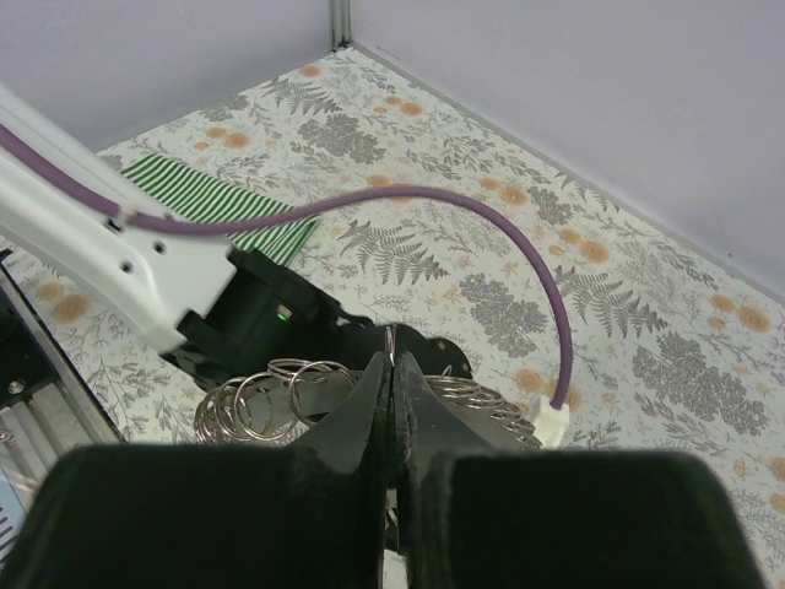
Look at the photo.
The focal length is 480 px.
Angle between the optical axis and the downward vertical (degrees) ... 37
